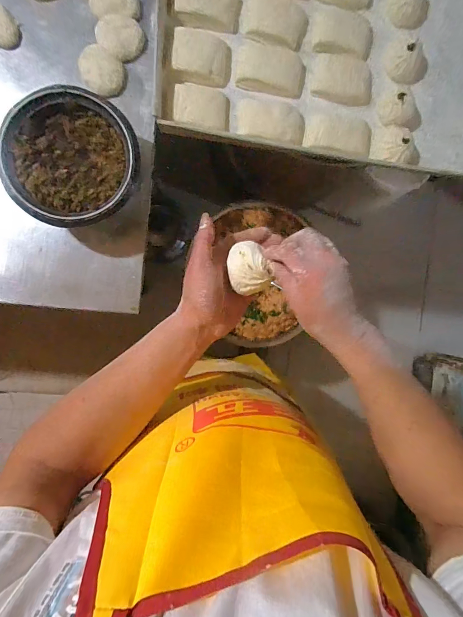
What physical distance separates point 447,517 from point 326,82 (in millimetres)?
642

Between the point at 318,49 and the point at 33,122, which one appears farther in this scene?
the point at 318,49

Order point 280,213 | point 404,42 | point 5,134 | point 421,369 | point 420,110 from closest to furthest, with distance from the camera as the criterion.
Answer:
point 5,134
point 404,42
point 420,110
point 280,213
point 421,369

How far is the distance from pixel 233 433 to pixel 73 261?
40.5 centimetres

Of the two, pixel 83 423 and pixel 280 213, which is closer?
pixel 83 423

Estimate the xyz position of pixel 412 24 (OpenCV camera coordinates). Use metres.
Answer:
(0.319, -0.501, 0.580)

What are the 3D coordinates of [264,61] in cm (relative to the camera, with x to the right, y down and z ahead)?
(5.5, -41.0, 54.7)

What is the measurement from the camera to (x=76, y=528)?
0.249 metres

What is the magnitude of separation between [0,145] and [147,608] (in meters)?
0.559

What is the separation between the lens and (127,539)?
229 mm

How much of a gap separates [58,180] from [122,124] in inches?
4.91

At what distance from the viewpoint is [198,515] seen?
0.809 feet

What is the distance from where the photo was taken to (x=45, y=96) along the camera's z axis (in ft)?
1.530

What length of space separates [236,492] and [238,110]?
552mm

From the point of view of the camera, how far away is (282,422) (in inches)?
14.63

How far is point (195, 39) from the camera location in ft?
1.724

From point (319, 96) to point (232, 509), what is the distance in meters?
0.636

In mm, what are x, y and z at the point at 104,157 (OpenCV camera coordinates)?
(-194, -231, 502)

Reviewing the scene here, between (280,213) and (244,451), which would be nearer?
(244,451)

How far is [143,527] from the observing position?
23.7cm

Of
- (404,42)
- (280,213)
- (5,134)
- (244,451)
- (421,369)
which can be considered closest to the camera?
(244,451)

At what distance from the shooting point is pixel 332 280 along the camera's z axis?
1.094 feet

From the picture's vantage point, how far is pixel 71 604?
19.4 cm
